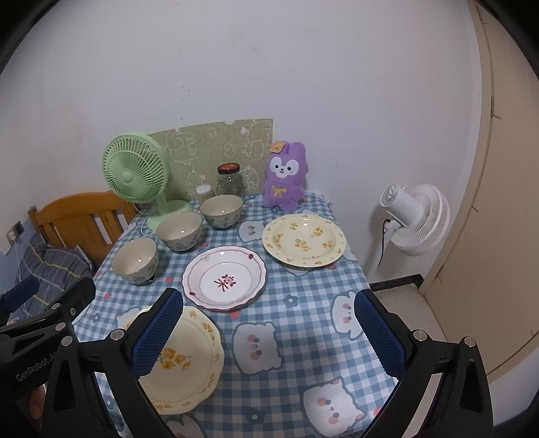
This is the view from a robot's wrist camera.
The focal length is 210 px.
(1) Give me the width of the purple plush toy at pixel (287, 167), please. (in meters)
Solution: About 0.123 m, judging by the image.
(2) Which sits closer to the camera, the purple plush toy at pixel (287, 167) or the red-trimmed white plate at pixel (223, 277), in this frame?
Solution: It looks like the red-trimmed white plate is nearer.
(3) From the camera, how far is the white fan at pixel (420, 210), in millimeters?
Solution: Roughly 600 mm from the viewpoint.
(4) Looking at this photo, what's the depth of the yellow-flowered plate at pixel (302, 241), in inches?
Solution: I'd estimate 21.1 in.
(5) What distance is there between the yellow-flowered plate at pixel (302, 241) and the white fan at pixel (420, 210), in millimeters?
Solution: I get 475 mm.
